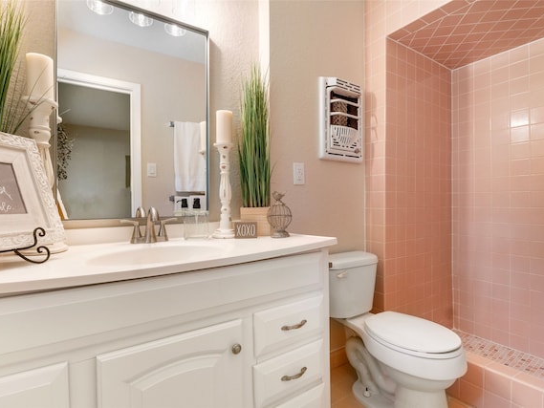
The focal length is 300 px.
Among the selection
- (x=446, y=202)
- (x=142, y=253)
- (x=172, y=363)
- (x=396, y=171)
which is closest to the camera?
(x=172, y=363)

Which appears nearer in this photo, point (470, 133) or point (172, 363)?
point (172, 363)

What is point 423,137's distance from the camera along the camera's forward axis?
2.09m

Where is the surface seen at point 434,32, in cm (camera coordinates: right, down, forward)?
(98, -104, 181)

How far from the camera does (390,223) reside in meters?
1.86

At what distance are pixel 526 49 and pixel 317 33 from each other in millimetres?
1428

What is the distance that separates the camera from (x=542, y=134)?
1.89m

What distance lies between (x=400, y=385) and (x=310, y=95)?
1527 mm

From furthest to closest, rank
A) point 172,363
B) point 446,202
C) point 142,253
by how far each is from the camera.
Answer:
point 446,202, point 142,253, point 172,363

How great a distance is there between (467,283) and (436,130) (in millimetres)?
1156

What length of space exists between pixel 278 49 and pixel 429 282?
182 centimetres

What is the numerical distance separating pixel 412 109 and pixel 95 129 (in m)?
1.87

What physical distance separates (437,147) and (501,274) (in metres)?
0.98

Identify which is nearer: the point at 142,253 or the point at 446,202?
the point at 142,253

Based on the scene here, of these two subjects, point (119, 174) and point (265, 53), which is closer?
point (119, 174)

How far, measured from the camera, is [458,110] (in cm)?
229

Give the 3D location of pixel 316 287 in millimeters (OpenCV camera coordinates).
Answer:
(166, 307, 1105)

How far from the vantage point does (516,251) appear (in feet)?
6.55

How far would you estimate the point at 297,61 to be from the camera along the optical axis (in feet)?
5.38

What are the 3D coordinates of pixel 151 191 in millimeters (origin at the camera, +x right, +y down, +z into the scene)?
(-526, -55, 1301)

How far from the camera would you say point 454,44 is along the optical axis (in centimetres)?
195

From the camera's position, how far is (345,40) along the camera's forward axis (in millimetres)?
1871

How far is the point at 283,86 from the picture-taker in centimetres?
160
